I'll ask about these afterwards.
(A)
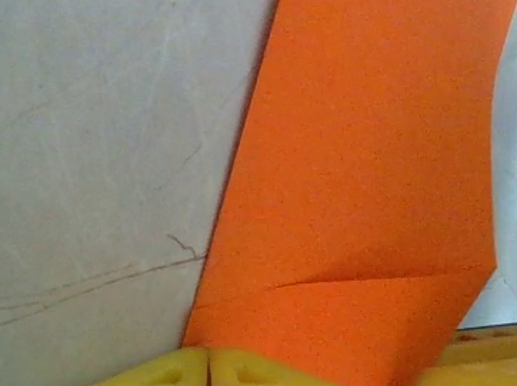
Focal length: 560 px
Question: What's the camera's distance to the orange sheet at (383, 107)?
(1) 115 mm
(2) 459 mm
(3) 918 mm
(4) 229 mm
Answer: (1) 115 mm

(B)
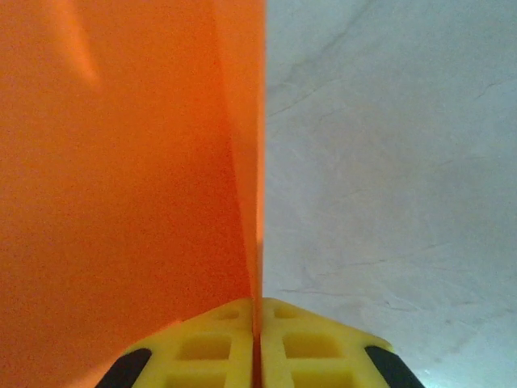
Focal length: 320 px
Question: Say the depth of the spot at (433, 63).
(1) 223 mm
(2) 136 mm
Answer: (2) 136 mm

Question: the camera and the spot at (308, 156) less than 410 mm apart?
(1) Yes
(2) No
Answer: (1) Yes

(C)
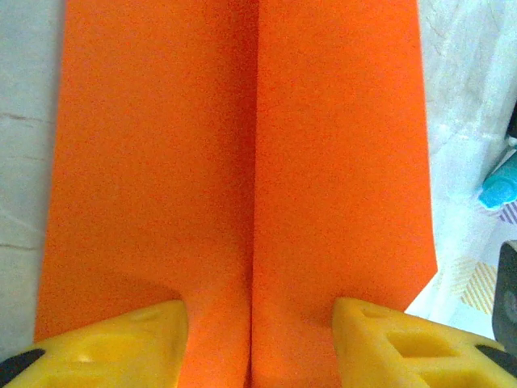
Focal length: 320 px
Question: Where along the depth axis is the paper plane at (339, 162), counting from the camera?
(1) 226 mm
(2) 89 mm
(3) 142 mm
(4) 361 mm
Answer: (2) 89 mm

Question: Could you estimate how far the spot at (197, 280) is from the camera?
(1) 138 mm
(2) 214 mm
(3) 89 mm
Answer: (3) 89 mm

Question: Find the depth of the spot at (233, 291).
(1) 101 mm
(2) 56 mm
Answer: (1) 101 mm

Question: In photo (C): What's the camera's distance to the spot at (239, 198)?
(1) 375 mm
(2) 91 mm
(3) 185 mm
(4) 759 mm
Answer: (2) 91 mm

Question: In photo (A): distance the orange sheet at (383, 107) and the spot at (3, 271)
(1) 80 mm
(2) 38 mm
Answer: (1) 80 mm

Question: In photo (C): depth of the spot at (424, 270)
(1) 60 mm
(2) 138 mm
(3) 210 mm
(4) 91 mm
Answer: (4) 91 mm

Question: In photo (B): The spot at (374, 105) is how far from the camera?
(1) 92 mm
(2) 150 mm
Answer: (2) 150 mm

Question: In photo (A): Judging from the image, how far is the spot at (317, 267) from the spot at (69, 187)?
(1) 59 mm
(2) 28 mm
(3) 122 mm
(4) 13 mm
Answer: (1) 59 mm

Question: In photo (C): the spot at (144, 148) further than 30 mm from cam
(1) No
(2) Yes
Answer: (2) Yes

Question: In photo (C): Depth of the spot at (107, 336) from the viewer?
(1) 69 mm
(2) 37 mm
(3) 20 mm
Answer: (1) 69 mm

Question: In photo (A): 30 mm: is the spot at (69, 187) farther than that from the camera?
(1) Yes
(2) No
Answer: (1) Yes

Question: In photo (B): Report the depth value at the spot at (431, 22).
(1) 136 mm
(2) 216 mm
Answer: (1) 136 mm

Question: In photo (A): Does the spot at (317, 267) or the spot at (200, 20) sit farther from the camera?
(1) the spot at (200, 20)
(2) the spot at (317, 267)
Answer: (2) the spot at (317, 267)

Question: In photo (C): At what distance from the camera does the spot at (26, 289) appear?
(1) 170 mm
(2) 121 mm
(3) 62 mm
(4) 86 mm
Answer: (3) 62 mm

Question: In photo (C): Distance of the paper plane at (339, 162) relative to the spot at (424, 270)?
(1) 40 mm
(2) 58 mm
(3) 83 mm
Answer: (1) 40 mm

